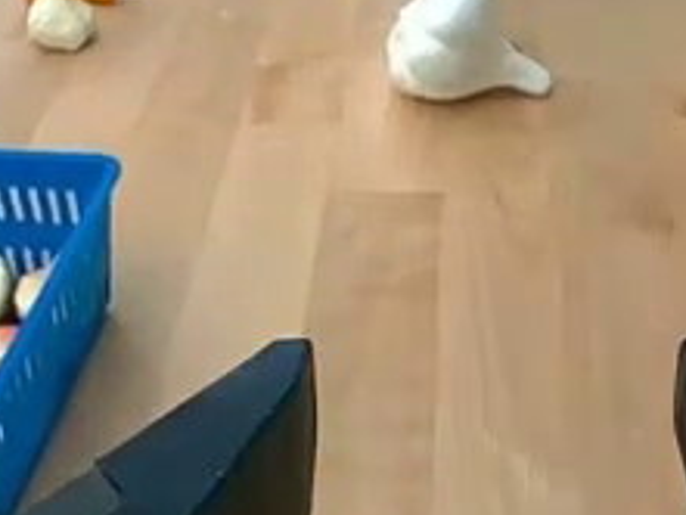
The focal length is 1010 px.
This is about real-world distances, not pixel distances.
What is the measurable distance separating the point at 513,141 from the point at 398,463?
0.592 feet

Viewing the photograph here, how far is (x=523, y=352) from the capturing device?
0.347m

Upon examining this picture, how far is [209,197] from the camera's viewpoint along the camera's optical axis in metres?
0.424

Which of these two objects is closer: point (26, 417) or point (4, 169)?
point (26, 417)

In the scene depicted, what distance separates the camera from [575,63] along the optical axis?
1.603 feet

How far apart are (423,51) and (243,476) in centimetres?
38.5

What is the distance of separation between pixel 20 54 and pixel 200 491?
1.613 feet

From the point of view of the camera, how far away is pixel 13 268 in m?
0.375

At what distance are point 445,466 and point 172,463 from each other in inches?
9.65

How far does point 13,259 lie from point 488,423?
0.182 metres

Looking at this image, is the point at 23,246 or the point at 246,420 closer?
the point at 246,420

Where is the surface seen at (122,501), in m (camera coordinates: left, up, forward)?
(0.015, -0.017, 0.071)

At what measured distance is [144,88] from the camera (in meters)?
0.493

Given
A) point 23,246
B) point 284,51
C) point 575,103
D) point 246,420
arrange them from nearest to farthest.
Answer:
point 246,420, point 23,246, point 575,103, point 284,51

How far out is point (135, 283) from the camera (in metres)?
0.386

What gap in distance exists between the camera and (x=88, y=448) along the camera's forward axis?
1.076 feet

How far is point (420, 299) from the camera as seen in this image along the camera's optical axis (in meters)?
0.370

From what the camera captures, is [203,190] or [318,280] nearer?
[318,280]

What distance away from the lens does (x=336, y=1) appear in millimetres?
550

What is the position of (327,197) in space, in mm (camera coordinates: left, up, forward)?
(6, 25, 420)

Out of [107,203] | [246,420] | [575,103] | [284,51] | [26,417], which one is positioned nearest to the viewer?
[246,420]

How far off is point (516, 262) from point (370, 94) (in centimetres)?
13.4

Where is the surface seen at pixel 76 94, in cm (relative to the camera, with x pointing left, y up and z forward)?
(12.7, 7.9, 49.1)
